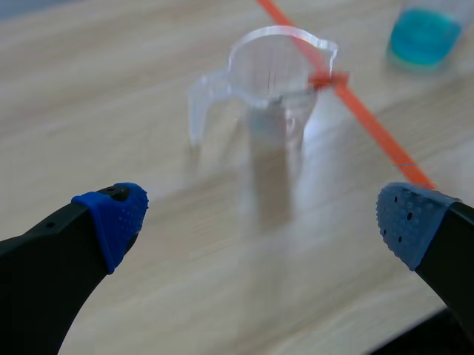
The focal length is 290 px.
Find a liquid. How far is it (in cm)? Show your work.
Pixel: (425, 35)
Edge pixels: (395, 23), (450, 51)
Size in pixels = √((450 - 395)² + (51 - 23)²) = 62 px
Actual size ≈ 7.4 cm
Depth = focal length × actual size / size in pixels = 290 × 7.4 / 62 = 34.6 cm
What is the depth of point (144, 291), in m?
0.25
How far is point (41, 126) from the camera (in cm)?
33.4
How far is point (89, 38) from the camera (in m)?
0.40
